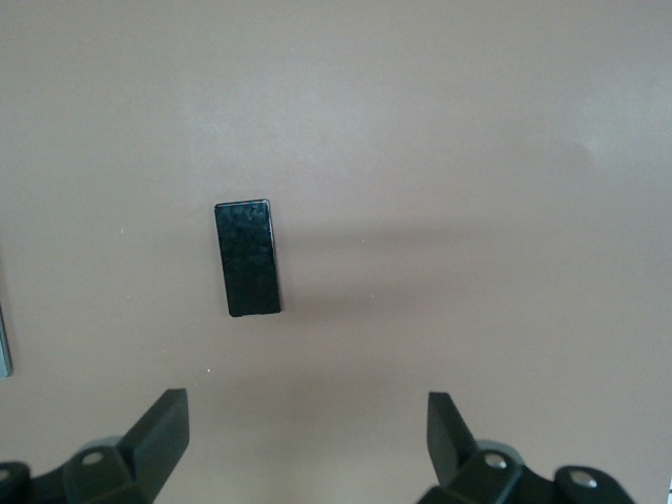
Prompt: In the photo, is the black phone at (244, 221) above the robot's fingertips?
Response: yes

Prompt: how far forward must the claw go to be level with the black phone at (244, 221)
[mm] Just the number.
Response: 390

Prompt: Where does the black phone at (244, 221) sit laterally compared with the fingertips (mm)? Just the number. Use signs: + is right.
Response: -112

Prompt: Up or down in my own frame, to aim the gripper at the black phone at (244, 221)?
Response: up

